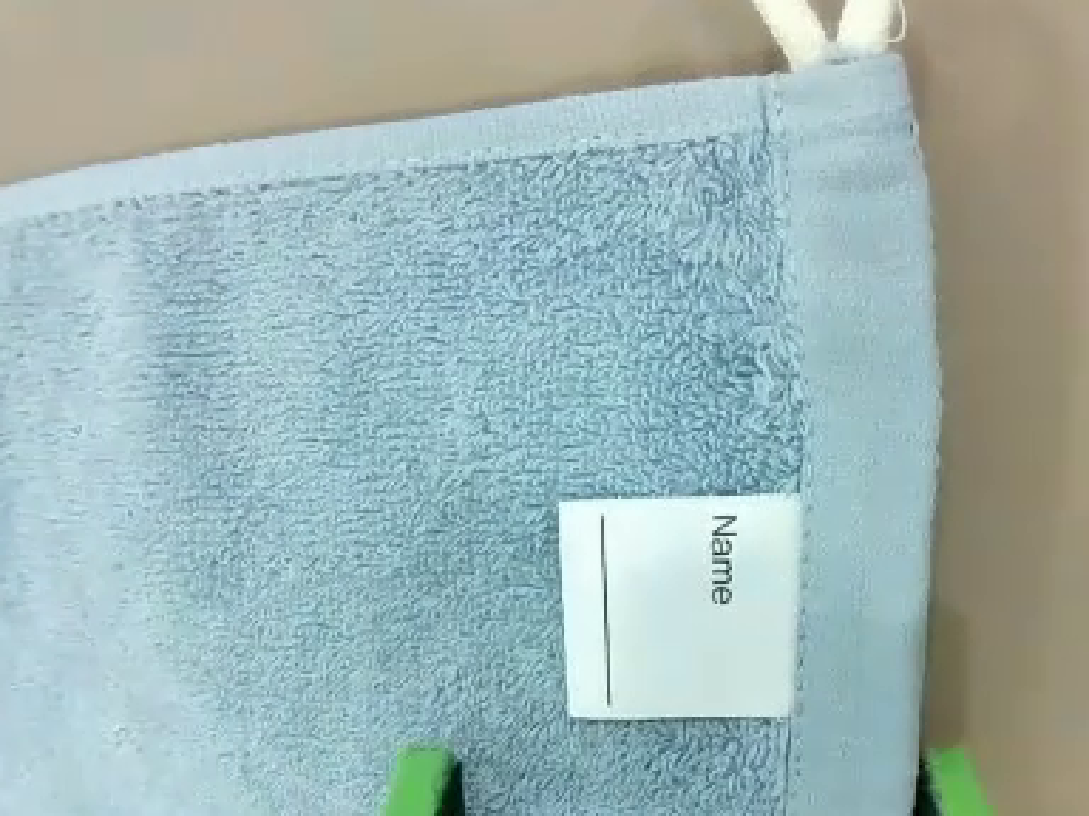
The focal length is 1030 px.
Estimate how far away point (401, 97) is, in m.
0.14
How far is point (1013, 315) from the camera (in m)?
0.13
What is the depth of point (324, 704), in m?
0.16
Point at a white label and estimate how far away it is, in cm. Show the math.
Position in the image: (679, 604)
Edges: (565, 606), (798, 606)
Size in the image = 798 − 565 = 233 px
Physical size ≈ 3.3 cm
Distance from the camera = focal length × physical size ÷ size in the image = 1030 × 3.3 ÷ 233 = 14.6 cm
